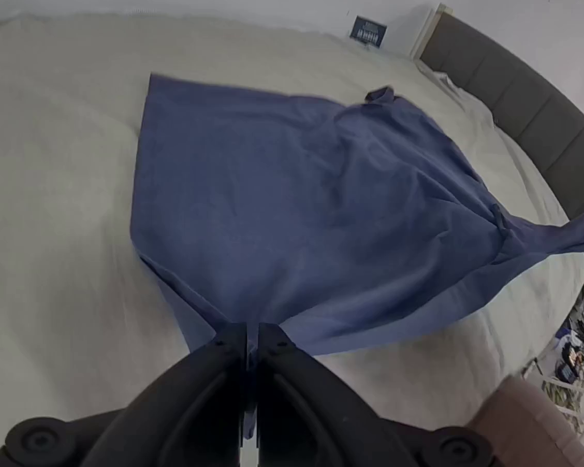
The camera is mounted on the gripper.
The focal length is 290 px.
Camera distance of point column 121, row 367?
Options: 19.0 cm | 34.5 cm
19.0 cm

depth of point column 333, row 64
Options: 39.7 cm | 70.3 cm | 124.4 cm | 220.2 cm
70.3 cm

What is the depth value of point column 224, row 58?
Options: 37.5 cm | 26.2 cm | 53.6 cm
53.6 cm

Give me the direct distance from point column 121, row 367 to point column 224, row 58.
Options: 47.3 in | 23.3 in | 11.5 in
23.3 in

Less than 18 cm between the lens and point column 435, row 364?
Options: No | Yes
No

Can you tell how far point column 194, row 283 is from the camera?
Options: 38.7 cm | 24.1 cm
24.1 cm

